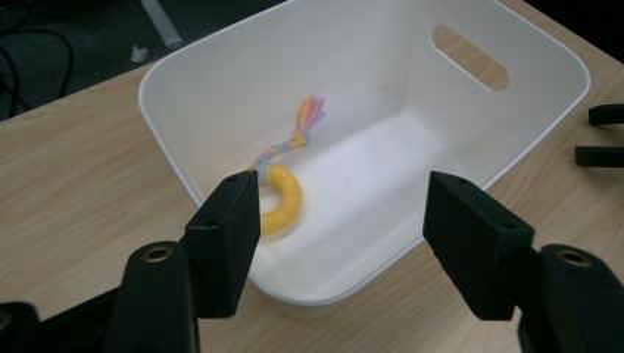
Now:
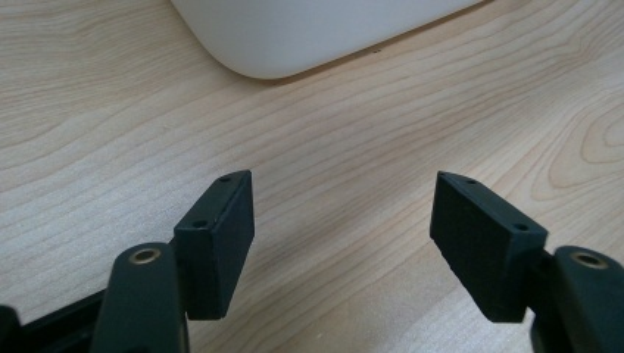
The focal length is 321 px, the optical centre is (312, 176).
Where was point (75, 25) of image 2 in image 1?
hidden
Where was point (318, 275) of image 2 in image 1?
out of view
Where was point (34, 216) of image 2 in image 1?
out of view
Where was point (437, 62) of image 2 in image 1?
[411, 267]
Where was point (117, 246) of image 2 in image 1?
out of view
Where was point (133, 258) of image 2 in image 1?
on the gripper
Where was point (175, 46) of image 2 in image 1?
[256, 289]
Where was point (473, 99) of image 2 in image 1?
[435, 294]
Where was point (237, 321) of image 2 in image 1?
out of view
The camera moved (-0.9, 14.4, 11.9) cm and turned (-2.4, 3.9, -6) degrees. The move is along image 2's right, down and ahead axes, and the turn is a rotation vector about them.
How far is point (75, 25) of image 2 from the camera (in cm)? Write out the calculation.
Match in image 1: hidden, so can't triangulate
Estimated depth ≈ 15.3 cm
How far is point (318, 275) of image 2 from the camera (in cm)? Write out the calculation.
Match in image 1: out of view, so can't triangulate
Estimated depth ≈ 12.2 cm
